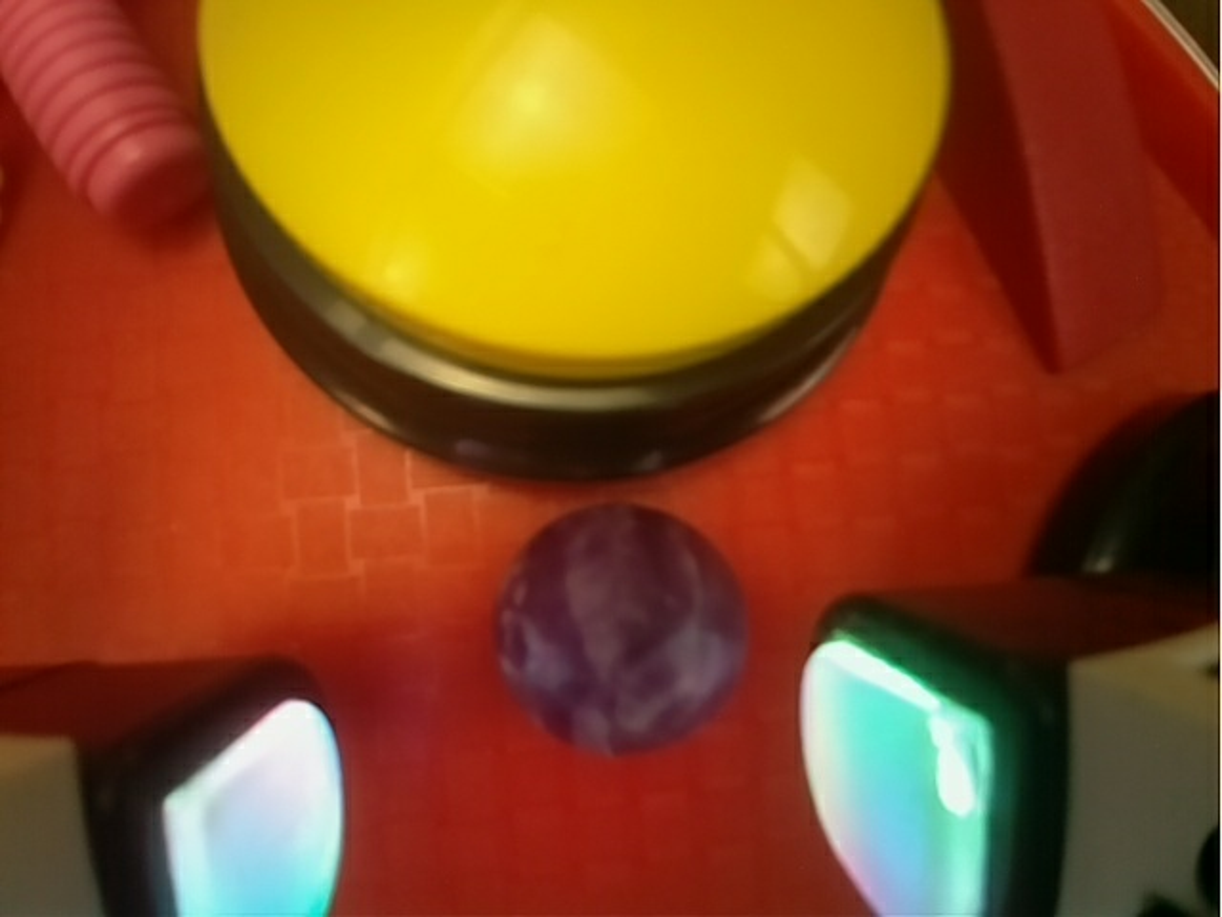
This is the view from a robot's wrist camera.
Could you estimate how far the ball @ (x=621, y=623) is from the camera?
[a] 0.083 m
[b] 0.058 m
[b] 0.058 m

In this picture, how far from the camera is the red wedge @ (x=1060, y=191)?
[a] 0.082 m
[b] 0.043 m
[a] 0.082 m

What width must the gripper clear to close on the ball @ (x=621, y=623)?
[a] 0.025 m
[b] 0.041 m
[a] 0.025 m

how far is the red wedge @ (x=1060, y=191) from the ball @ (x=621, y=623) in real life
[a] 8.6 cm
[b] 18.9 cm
[a] 8.6 cm

